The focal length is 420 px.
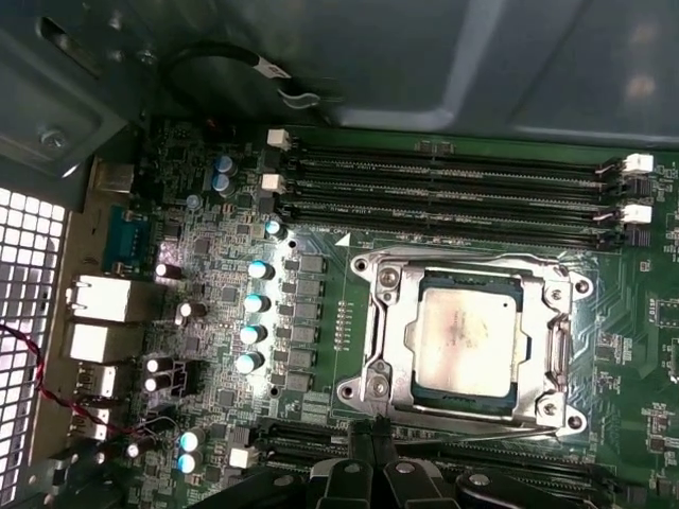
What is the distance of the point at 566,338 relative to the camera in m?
0.17

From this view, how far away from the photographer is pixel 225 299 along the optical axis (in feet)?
0.63

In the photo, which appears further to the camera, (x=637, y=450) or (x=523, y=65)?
(x=637, y=450)

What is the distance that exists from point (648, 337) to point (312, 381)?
0.14 m

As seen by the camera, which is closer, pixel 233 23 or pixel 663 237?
pixel 233 23

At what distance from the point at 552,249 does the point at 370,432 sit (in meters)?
0.11

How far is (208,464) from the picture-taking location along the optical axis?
0.607ft

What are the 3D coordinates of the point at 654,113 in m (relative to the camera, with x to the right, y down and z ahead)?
(0.120, -0.056, 0.157)

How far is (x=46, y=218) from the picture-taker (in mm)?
156

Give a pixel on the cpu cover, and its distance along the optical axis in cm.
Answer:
[386,343], 17.7 cm

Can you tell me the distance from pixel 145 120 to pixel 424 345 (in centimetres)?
16.9

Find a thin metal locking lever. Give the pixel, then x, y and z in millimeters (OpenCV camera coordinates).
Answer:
[499, 434], at (66, 72, 172)

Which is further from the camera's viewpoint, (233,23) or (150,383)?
(150,383)

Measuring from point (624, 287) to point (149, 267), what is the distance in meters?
0.21

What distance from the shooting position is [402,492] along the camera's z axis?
90 millimetres

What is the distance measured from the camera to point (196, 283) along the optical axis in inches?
7.66

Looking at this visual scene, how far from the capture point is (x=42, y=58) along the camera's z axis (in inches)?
4.60

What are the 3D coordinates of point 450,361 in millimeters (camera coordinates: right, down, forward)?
(46, 41, 172)

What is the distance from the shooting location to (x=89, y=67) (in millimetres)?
131
